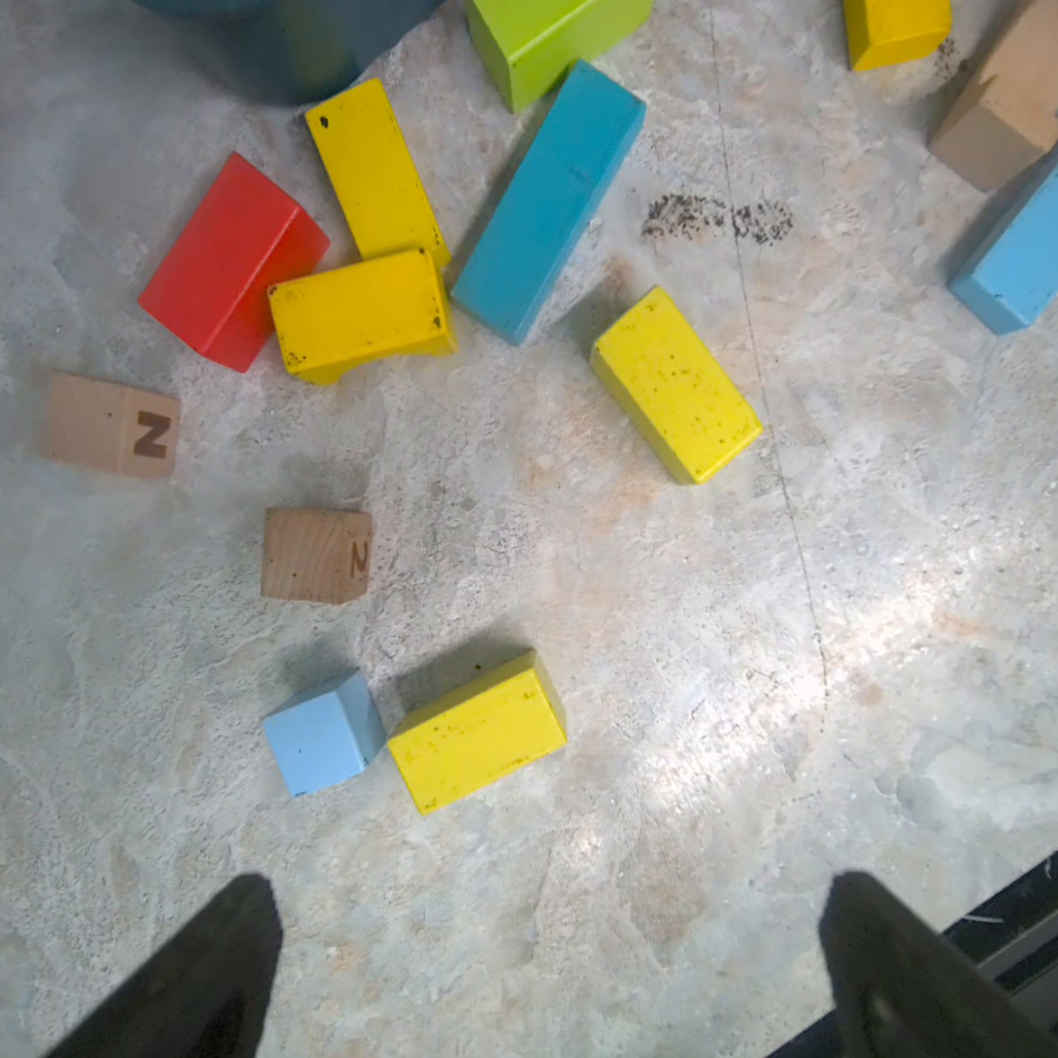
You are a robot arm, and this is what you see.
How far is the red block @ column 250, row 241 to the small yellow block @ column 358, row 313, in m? The direct distance between the red block @ column 250, row 241 and the small yellow block @ column 358, row 313 works out to 0.042 m.
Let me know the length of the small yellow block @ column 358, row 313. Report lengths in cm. The estimated length of the small yellow block @ column 358, row 313 is 5.8 cm.
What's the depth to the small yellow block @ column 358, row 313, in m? The small yellow block @ column 358, row 313 lies at roughly 0.205 m from the camera.
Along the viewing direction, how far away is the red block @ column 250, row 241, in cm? The camera is separated from the red block @ column 250, row 241 by 20.3 cm.
